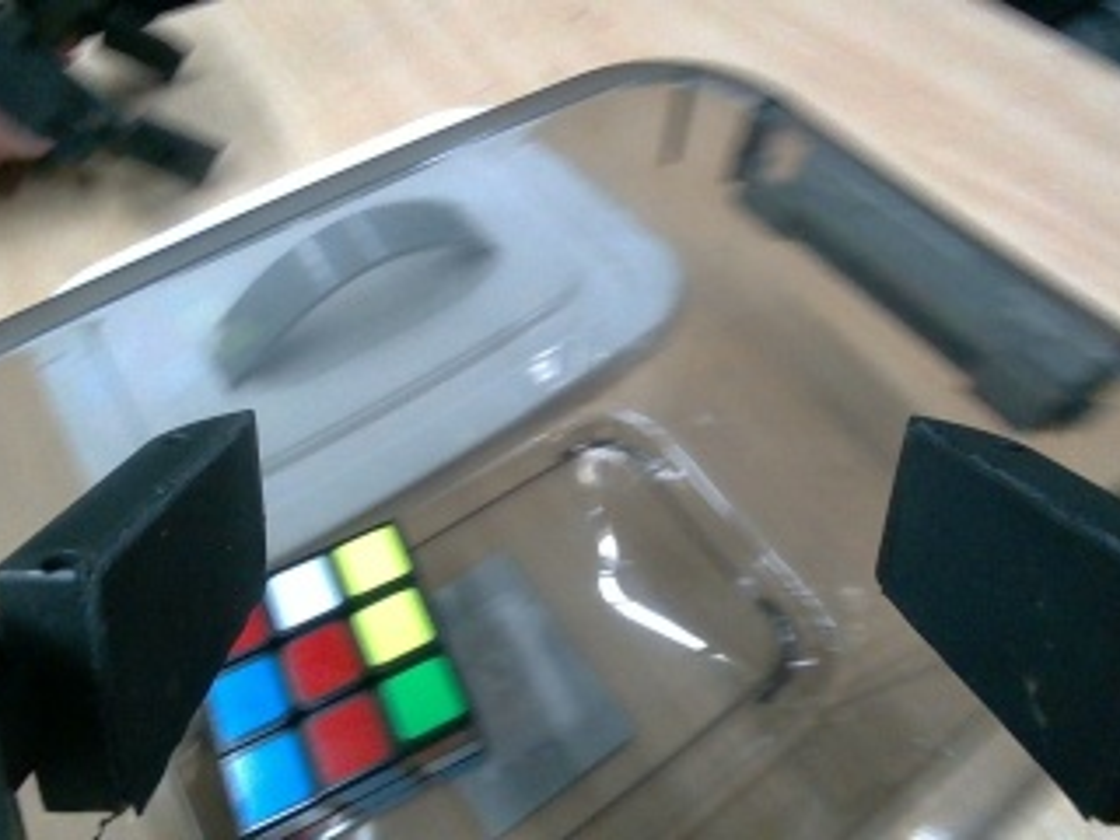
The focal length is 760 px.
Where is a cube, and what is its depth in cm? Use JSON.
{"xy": [334, 677], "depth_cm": 20.9}
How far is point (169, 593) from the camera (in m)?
0.070
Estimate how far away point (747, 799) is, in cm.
21.5
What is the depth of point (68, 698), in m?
0.062
